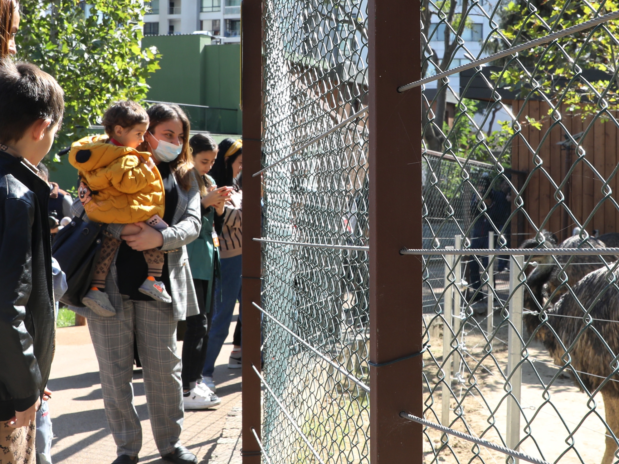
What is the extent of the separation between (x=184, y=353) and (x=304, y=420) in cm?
229

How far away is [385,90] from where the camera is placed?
1.56 metres

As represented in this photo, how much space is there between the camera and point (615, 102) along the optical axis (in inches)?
126

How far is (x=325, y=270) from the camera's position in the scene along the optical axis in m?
2.84

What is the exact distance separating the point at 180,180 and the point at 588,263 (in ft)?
9.75

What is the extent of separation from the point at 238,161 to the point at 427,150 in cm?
469

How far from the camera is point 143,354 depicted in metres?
4.20

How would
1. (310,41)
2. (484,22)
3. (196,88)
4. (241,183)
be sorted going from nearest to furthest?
(484,22), (310,41), (241,183), (196,88)

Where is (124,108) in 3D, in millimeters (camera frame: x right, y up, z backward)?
(-894, 597, -4086)

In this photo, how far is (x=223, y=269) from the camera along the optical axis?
21.7 ft

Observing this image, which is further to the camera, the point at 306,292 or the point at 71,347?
the point at 71,347

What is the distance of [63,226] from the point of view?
4.28 metres

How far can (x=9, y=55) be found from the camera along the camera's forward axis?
10.2 ft

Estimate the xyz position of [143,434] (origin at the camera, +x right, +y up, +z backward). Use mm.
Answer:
(-1014, -1248, -5013)

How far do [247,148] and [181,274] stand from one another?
837mm

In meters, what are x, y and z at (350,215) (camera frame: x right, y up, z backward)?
(0.12, 0.05, -2.39)

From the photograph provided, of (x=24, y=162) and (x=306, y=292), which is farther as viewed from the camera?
(x=306, y=292)

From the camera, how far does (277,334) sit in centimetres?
369

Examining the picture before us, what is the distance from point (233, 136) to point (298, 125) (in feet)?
77.3

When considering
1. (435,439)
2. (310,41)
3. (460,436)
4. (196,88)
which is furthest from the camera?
(196,88)

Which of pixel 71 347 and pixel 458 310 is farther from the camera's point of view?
pixel 71 347

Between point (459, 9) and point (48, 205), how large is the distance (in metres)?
11.4

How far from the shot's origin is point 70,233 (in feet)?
13.3
